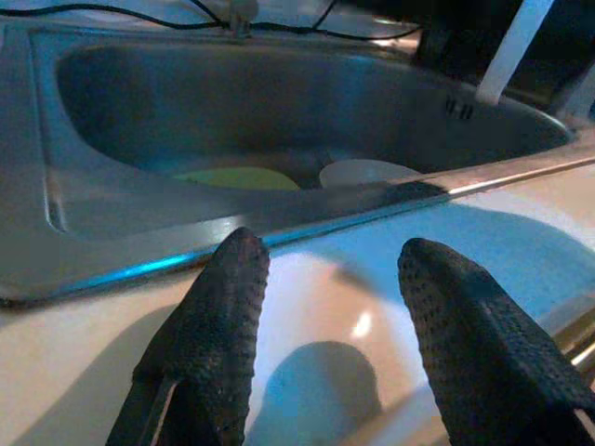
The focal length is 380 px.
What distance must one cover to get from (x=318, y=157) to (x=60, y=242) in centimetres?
50.7

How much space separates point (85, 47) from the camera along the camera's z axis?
37.0cm

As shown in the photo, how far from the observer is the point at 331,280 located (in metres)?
0.137

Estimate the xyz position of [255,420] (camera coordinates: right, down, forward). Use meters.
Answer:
(-0.012, 0.049, 0.091)

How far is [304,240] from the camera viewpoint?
0.502 feet

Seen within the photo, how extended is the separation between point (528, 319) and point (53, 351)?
0.367ft

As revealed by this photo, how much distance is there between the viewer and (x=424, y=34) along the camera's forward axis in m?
0.586

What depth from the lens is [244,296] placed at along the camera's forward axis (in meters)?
0.080

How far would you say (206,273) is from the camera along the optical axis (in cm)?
8.2

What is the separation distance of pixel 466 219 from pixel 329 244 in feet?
0.261

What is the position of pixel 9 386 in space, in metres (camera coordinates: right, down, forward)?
(-0.071, 0.039, 0.090)

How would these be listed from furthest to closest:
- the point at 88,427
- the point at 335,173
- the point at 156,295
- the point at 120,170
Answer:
the point at 335,173
the point at 120,170
the point at 156,295
the point at 88,427

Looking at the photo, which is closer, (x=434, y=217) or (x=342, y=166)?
(x=434, y=217)

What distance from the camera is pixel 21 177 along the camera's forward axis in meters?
0.158

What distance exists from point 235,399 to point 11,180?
0.146 meters

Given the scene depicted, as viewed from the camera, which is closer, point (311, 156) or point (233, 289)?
point (233, 289)

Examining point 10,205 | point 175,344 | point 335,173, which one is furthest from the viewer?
point 335,173

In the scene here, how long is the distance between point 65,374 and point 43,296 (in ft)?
0.085

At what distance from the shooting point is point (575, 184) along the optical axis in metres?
0.249

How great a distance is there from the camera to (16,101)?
0.747 ft

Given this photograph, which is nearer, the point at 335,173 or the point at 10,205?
the point at 10,205

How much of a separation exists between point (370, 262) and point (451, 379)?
78 mm

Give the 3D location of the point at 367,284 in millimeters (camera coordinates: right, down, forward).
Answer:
(24, 23, 138)
